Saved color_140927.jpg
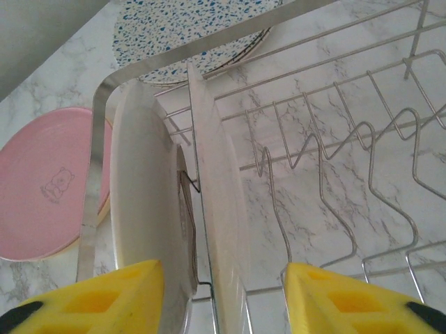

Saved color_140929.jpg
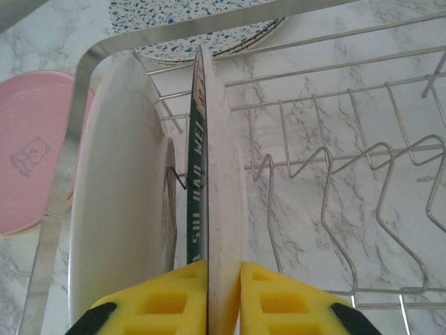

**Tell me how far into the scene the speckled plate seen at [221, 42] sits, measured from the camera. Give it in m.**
Roughly 0.299 meters

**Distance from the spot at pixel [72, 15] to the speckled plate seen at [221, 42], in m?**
Roughly 0.271 meters

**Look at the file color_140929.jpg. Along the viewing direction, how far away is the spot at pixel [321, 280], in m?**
Roughly 0.217 meters

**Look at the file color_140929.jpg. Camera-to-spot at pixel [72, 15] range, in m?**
Roughly 0.412 meters

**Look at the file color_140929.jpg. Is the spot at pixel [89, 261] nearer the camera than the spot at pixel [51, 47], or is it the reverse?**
The spot at pixel [89, 261]

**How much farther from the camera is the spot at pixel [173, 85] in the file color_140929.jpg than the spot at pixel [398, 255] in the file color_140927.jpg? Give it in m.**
0.100 meters

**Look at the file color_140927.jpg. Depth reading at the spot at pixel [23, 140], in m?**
Roughly 0.375 meters

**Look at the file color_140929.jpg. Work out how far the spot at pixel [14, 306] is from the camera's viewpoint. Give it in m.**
Roughly 0.271 meters

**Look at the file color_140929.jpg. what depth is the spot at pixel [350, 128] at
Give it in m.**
Roughly 0.252 meters

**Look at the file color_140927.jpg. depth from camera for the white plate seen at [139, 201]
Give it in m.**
Roughly 0.109 meters

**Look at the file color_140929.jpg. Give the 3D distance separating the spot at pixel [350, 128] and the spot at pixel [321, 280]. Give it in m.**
Roughly 0.137 meters

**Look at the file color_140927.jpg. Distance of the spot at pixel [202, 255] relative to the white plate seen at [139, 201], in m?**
Roughly 0.175 meters

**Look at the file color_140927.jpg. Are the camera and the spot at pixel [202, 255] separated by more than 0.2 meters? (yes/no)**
Yes

